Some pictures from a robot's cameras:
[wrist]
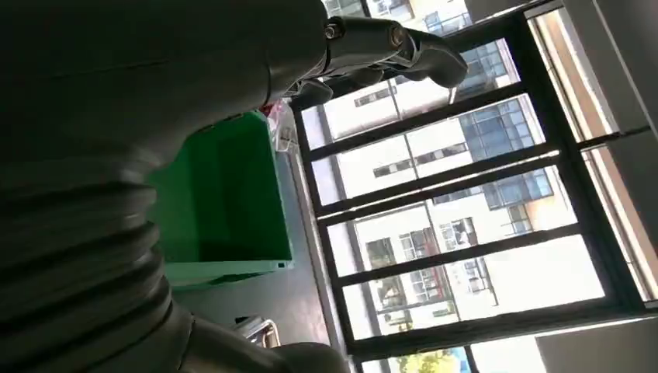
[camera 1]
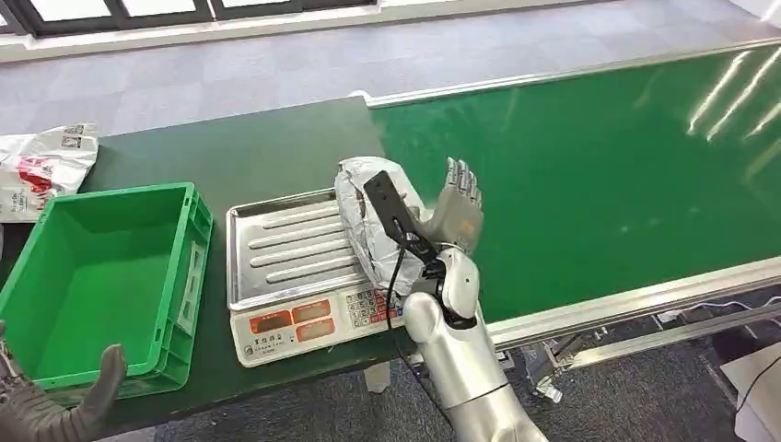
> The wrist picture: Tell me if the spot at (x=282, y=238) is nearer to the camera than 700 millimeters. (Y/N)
Y
